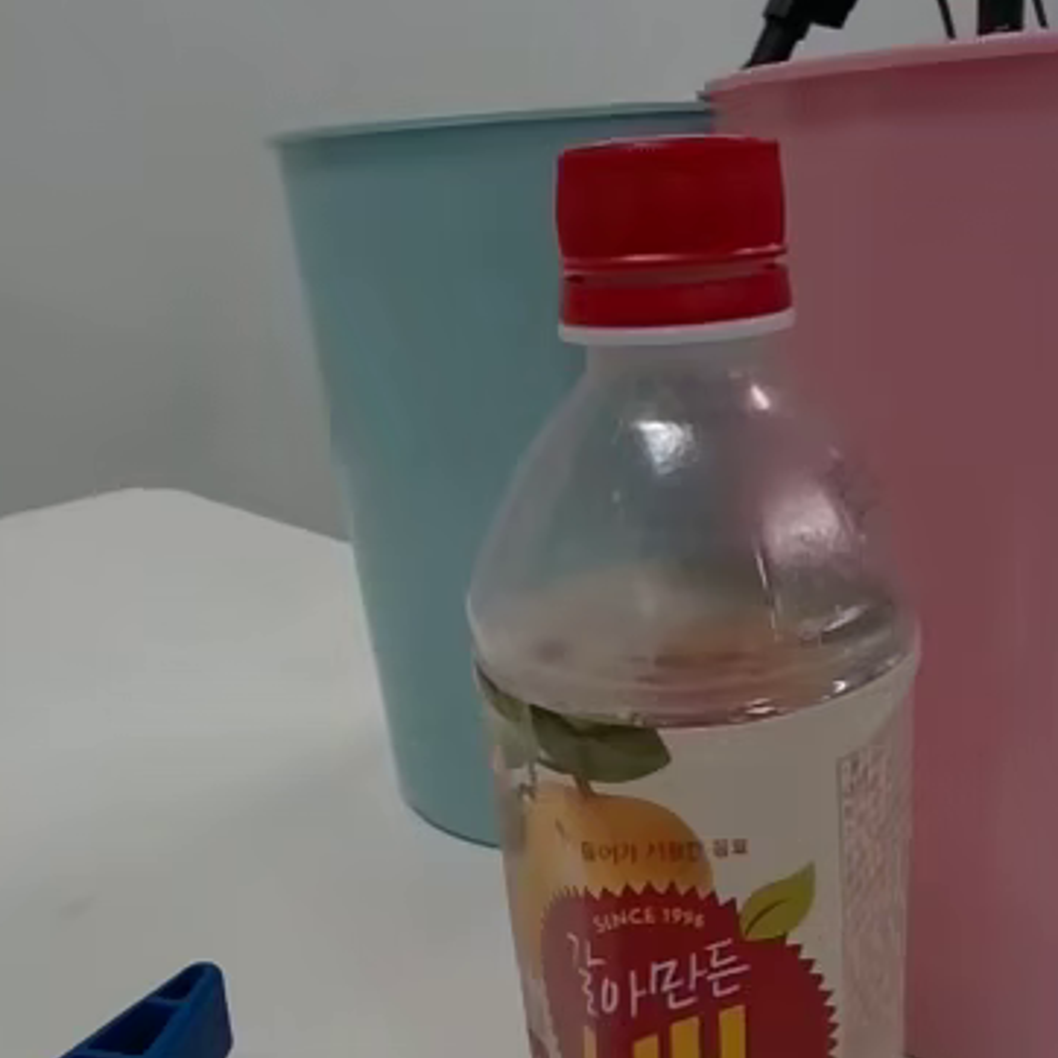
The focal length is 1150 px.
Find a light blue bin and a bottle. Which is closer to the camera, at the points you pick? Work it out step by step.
Light blue bin: pixel (431, 290), depth ≈ 30.5 cm
Bottle: pixel (694, 667), depth ≈ 14.6 cm
Depths: 14.6 < 30.5
Answer: bottle
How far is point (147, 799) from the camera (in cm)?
42.7
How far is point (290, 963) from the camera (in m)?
0.33
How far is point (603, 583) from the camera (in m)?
0.15
